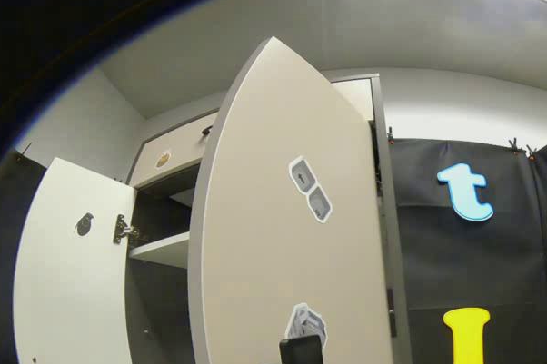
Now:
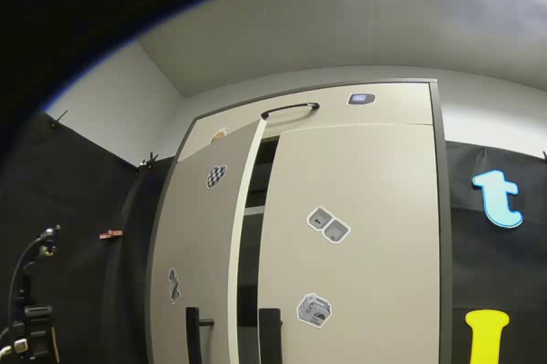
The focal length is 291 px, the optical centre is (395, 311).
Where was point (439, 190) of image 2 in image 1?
[380, 185]
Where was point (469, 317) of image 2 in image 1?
[447, 316]
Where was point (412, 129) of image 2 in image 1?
[353, 127]
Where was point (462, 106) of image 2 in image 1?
[423, 103]
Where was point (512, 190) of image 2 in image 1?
[480, 182]
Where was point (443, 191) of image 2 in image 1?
[387, 187]
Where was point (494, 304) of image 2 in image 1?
[473, 301]
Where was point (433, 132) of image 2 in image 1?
[373, 128]
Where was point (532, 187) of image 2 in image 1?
[500, 177]
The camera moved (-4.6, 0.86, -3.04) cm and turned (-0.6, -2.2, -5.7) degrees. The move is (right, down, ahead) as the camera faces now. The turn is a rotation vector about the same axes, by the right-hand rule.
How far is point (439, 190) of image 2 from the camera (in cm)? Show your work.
Match in image 1: (380, 185)
Lens distortion: too large to triangulate
Depth by eye ≈ 37.3 cm
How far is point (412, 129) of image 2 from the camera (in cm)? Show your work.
Match in image 1: (353, 127)
Lens distortion: too large to triangulate
Depth by eye ≈ 37.6 cm
